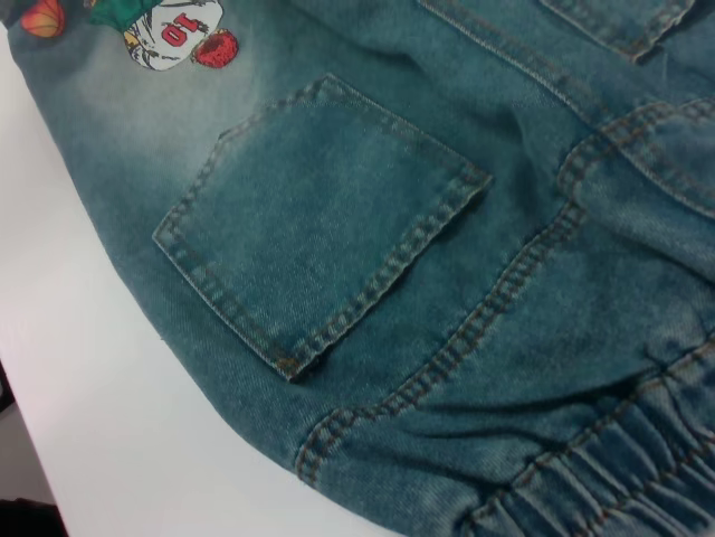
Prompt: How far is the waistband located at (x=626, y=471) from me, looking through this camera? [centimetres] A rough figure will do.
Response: 22

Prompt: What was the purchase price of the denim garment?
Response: The photo cannot show its price.

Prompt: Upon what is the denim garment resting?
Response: On a white surface.

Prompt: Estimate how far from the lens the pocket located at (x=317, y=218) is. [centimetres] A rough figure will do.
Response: 30

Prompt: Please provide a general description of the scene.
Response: A blue denim garment with stitched pockets and a gathered elastic band lies on a plain white surface. A colorful printed design, including a basketball and the number 10, is visible near the upper left. Some dark areas appear at the left edge of the view.

